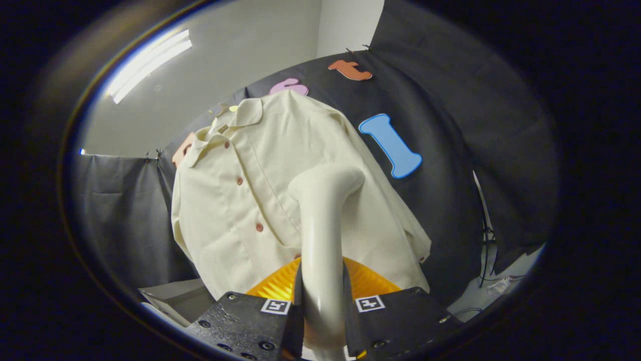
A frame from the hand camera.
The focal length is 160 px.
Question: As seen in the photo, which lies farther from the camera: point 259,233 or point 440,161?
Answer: point 440,161

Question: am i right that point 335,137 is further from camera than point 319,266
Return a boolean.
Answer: true

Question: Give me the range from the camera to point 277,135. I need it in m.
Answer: about 0.282 m

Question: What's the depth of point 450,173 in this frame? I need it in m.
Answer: about 0.545 m

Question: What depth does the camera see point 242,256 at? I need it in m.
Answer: about 0.219 m

